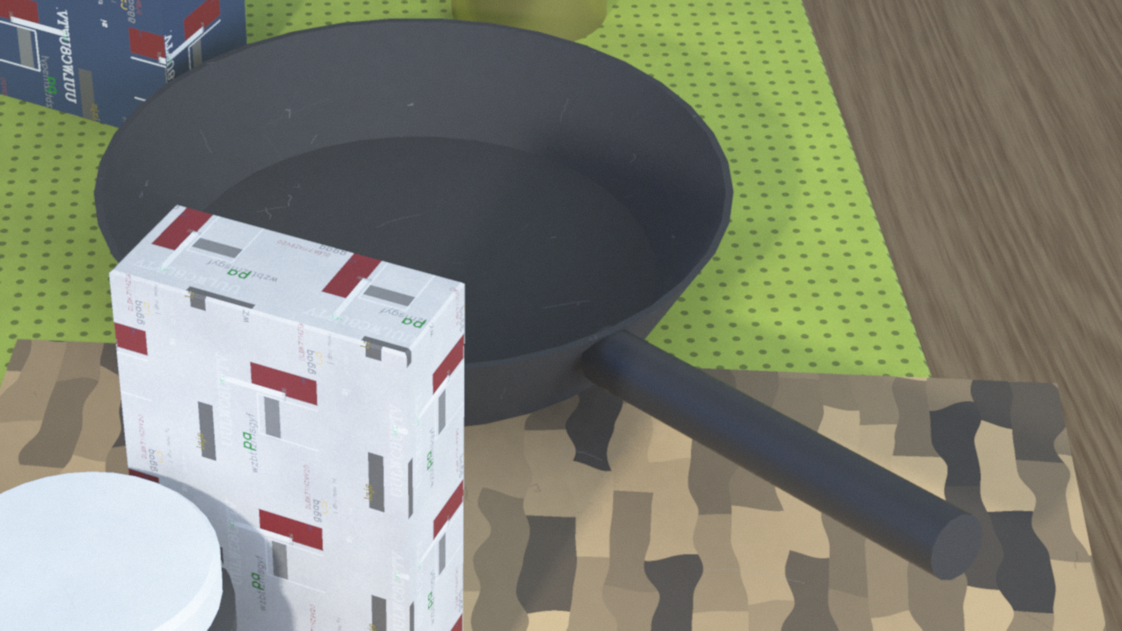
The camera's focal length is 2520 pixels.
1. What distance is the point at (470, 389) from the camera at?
About 875 millimetres
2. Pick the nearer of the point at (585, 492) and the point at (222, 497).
The point at (222, 497)
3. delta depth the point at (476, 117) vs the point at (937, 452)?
About 148 millimetres
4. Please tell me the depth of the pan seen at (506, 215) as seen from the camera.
About 1007 millimetres
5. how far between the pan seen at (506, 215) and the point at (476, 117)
About 62 millimetres
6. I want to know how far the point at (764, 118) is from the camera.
About 1079 millimetres
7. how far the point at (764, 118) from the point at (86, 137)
About 286 millimetres
